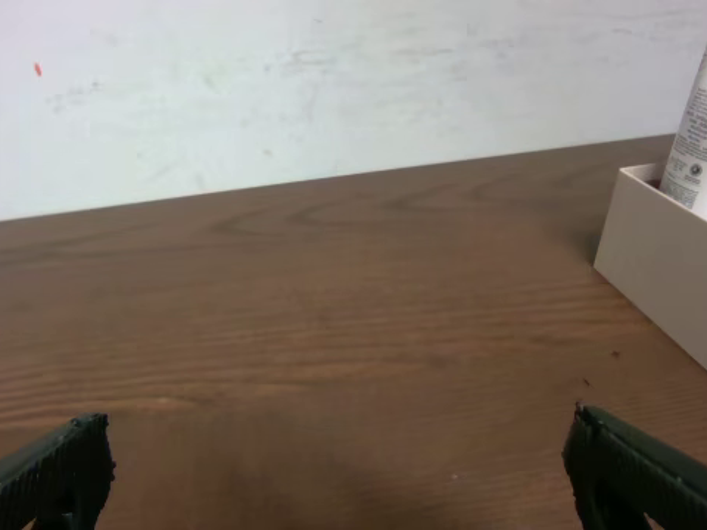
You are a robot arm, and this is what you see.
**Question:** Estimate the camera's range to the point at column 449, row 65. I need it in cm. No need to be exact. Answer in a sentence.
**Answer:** In camera coordinates, the point at column 449, row 65 has a depth of 58 cm.

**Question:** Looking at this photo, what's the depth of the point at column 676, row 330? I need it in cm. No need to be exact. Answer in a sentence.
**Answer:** The distance from the camera to the point at column 676, row 330 is 34 cm.

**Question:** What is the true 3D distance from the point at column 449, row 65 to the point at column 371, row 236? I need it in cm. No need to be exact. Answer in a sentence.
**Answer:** The vector from the point at column 449, row 65 to the point at column 371, row 236 has a length of 25 cm.

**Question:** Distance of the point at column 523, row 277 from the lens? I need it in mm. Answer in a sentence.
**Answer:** In this image, the depth of the point at column 523, row 277 is roughly 420 mm.

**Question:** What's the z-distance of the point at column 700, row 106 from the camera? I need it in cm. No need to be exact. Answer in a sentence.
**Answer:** The range from the camera to the point at column 700, row 106 is 32 cm.

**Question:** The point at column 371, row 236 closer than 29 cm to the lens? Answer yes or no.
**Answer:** no

